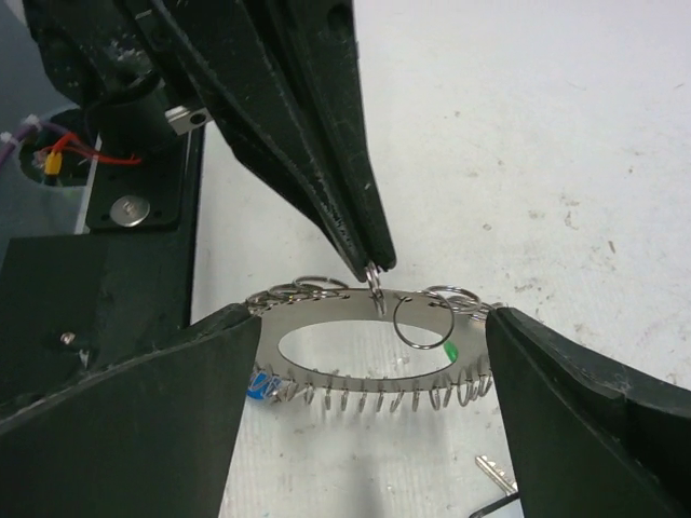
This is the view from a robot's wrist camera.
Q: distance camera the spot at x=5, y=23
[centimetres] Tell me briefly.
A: Maybe 50.5 cm.
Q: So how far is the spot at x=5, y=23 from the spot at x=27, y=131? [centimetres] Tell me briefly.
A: approx 16.7 cm
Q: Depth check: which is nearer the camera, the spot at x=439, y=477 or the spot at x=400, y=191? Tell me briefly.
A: The spot at x=439, y=477.
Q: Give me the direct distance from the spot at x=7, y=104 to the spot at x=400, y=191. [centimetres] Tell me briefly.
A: That's roughly 36.9 cm.
